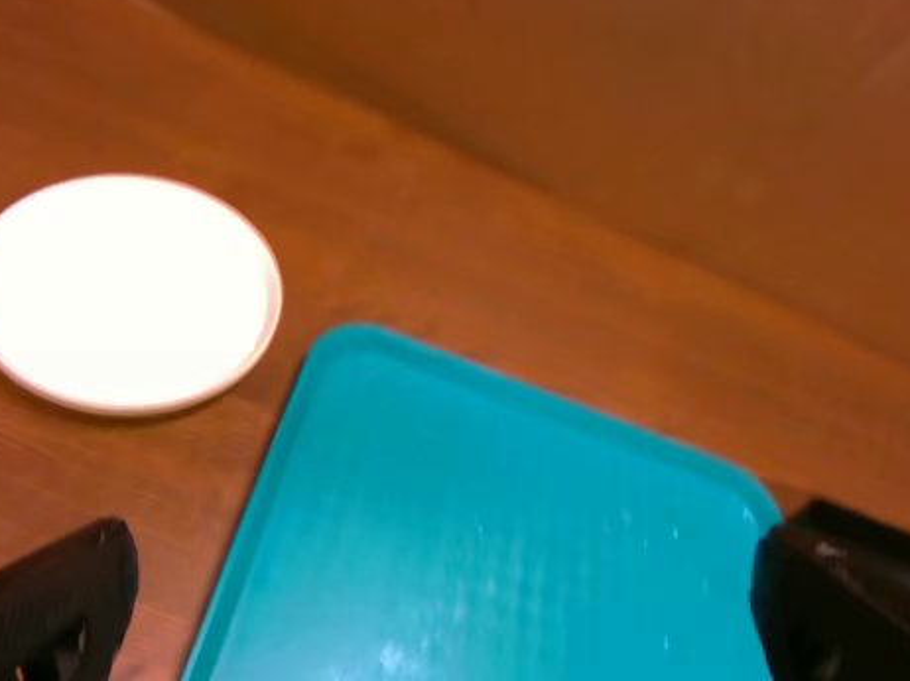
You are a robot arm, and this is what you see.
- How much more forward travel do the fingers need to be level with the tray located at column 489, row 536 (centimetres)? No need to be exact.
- Counting only the direction the gripper points, the tray located at column 489, row 536 is ahead of the jaw tips by 26 centimetres.
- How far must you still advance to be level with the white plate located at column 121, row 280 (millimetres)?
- For the fingertips to be even with the white plate located at column 121, row 280, the arm must advance 335 millimetres.
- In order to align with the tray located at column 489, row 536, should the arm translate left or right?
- The side of the gripper that the tray located at column 489, row 536 is on is the right.
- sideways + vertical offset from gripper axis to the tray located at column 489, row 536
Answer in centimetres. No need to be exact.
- In the gripper's own frame, pointing the fingers straight at the tray located at column 489, row 536 calls for a shift of 3 centimetres right and 25 centimetres down.
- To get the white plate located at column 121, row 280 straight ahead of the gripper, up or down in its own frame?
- To aim directly at the white plate located at column 121, row 280, the end effector must shift, in its own frame, down.
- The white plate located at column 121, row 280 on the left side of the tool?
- yes
